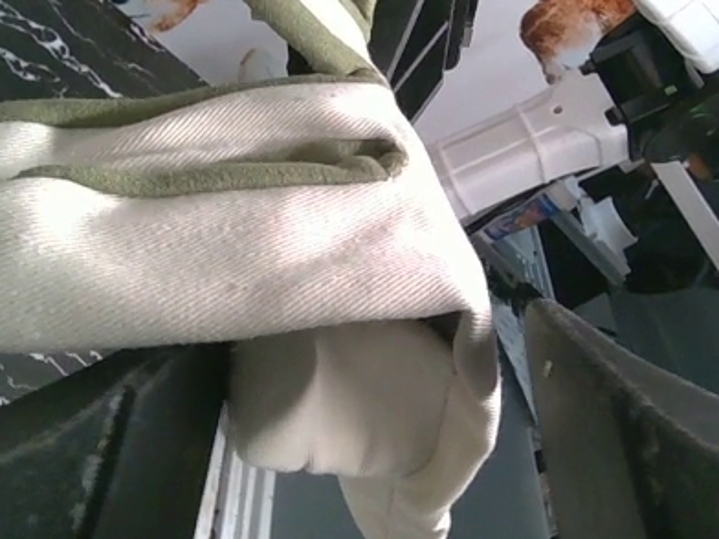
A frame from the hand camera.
Point (565,142) sits 49.2 centimetres from the camera.
The camera is separated from point (620,389) by 9.4 centimetres.
In this image, the depth of point (507,464) is roughly 84.5 centimetres.
